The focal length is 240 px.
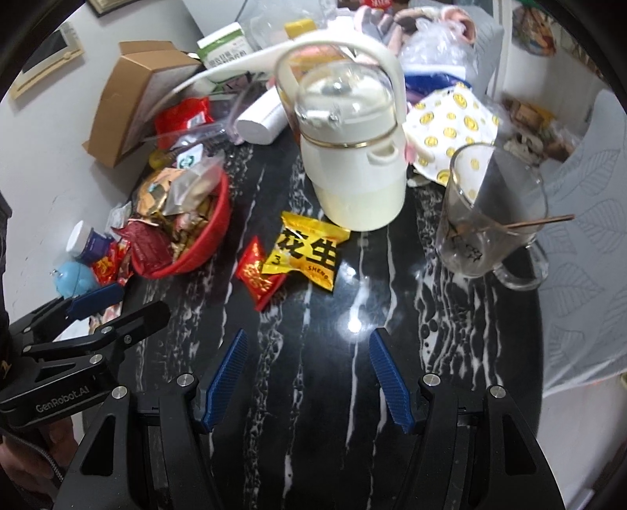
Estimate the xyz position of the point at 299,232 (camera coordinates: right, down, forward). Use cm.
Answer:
(-0.9, -3.5, 23.7)

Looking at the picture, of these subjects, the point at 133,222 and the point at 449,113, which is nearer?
the point at 449,113

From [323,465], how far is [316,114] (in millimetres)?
294

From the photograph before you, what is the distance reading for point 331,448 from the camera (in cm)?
18.2

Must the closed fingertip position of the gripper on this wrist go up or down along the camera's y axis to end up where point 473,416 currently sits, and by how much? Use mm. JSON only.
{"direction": "down", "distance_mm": 18}

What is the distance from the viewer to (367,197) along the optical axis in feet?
0.638

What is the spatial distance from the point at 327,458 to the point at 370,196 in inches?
9.67

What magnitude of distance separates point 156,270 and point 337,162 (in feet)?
0.784

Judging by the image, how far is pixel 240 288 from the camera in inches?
10.82

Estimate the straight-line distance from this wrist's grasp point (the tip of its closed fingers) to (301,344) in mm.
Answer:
110

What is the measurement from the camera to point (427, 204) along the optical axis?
25.2cm

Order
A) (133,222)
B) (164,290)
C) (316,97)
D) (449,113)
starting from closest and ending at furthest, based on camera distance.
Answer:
(316,97) → (449,113) → (133,222) → (164,290)

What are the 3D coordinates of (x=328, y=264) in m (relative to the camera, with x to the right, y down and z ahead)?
(0.019, -0.003, 0.237)

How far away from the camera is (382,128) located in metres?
0.143

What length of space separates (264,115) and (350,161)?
25.3 centimetres

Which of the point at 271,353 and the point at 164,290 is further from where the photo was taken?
the point at 164,290

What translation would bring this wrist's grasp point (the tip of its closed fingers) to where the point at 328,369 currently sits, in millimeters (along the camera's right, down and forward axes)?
(17, 60, 86)

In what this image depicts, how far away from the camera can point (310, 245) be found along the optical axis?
0.766 feet

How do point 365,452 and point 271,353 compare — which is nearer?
point 365,452

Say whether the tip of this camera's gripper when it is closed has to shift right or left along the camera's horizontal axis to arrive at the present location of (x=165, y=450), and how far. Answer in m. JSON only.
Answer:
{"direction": "left", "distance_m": 0.041}

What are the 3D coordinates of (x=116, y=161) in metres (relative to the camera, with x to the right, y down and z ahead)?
(-0.400, -0.221, 0.344)

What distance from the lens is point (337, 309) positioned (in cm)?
23.6

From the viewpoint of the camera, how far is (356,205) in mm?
208

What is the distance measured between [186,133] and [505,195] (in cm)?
51.9

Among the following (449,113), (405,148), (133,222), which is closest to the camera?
(405,148)

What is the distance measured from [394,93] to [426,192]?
16.4 centimetres

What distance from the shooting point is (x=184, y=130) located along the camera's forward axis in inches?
14.64
